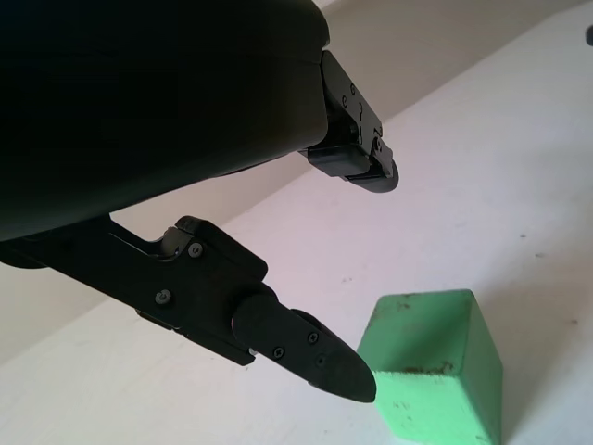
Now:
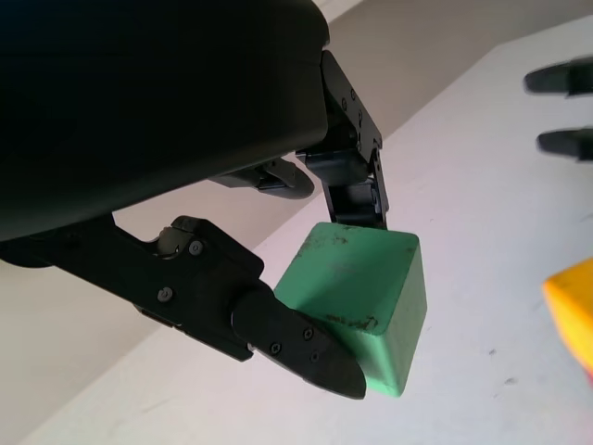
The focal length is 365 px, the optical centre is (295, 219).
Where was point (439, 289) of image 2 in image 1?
[484, 191]
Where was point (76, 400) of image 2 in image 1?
[99, 309]
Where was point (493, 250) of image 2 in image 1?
[547, 155]
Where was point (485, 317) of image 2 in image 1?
[534, 208]
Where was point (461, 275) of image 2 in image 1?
[510, 178]
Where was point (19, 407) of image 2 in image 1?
[48, 308]
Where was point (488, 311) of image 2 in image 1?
[539, 202]
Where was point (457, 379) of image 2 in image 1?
[500, 258]
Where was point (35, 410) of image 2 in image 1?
[61, 313]
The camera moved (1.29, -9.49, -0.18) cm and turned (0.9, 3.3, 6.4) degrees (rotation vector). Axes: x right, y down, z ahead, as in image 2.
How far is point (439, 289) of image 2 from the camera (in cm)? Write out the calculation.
Same point in image 1: (484, 191)
Lens distortion: small
With the camera's turn undone = (484, 191) rotated by (-0.9, -3.3, -6.4) degrees = (454, 178)
Shift in y = 178 - 289 = -111 px
Pixels from centre = 178 - 219 = -41 px
Depth = (focal length * move down - pixels from centre * move ahead) / shift = (365 * (-9.49) - (-41) * (-0.18)) / (-111) = (-3463.85 - 7.38) / (-111) = -3471.23 / (-111) = 31.3 cm
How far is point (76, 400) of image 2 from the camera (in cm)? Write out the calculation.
Same point in image 1: (99, 309)
Lens distortion: small
With the camera's turn undone = (99, 309) rotated by (-0.9, -3.3, -6.4) degrees = (82, 341)
Shift in y = 341 - 400 = -59 px
Pixels from centre = 341 - 219 = 122 px
Depth = (focal length * move down - pixels from centre * move ahead) / shift = (365 * (-9.49) - 122 * (-0.18)) / (-59) = (-3463.85 - (-21.96)) / (-59) = -3441.89 / (-59) = 58.3 cm
